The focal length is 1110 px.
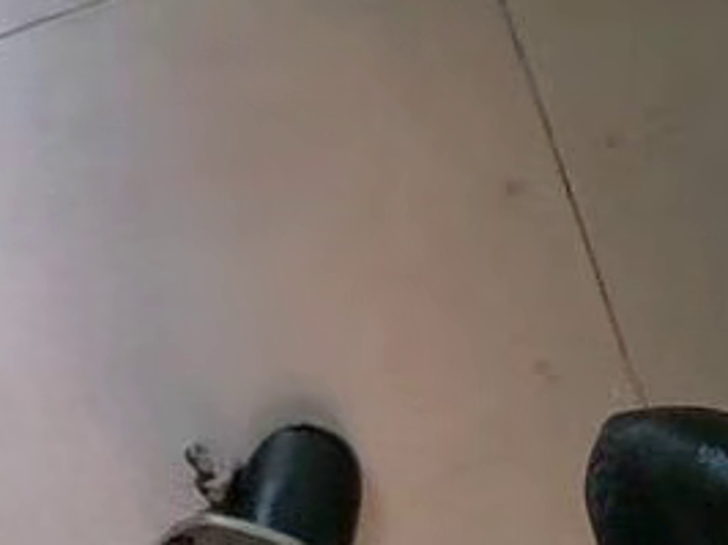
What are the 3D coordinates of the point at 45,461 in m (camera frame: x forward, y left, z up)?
(0.602, 0.179, -0.107)

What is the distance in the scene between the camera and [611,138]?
24.78 inches

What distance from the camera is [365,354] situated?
0.61 metres

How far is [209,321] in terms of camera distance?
2.008ft

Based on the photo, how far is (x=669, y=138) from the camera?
0.63 metres

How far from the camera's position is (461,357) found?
24.31 inches

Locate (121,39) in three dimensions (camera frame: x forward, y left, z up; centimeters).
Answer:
(62.3, 13.8, 13.3)

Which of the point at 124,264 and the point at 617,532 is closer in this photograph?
the point at 617,532

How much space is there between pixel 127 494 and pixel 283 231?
6.72 inches

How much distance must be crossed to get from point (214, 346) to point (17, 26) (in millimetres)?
218

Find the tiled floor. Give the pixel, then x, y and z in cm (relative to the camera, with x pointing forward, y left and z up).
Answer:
(116, 89), at (62.1, 14.1, 10.4)

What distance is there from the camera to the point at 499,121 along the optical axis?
24.72 inches

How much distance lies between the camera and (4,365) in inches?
23.83

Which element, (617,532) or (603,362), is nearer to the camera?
(617,532)

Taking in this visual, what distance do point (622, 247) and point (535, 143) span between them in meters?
0.07

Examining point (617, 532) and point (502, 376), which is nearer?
point (617, 532)

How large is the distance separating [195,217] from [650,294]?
0.25 meters

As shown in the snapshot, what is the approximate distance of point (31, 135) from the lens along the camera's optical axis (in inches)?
24.28
